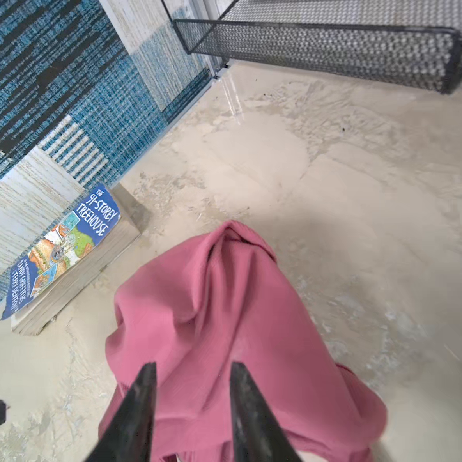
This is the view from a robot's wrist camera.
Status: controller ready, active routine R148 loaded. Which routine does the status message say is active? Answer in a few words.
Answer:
Routine R148
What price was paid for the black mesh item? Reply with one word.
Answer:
Unknown
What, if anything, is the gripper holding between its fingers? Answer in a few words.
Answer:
Nothing, the fingers are open
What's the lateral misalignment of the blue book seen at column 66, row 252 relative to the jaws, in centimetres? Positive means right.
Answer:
-17.3
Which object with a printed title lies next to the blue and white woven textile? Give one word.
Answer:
Book
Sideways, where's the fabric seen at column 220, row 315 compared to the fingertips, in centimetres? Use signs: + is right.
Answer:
1.7
